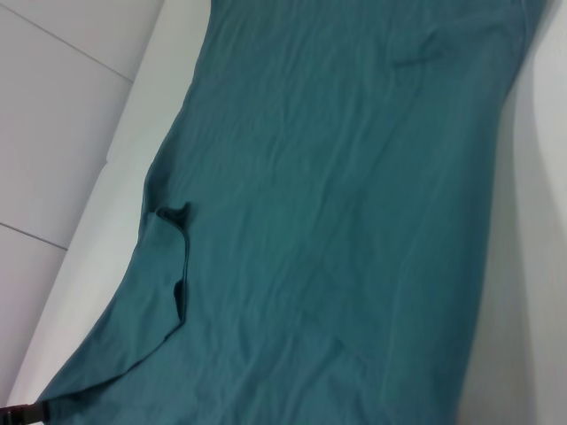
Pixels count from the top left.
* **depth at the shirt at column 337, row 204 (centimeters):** 34.7
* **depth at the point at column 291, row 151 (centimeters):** 42.7
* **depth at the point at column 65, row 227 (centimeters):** 102.5
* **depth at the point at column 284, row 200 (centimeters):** 40.1
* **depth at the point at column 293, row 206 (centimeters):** 38.7
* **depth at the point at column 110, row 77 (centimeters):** 114.4
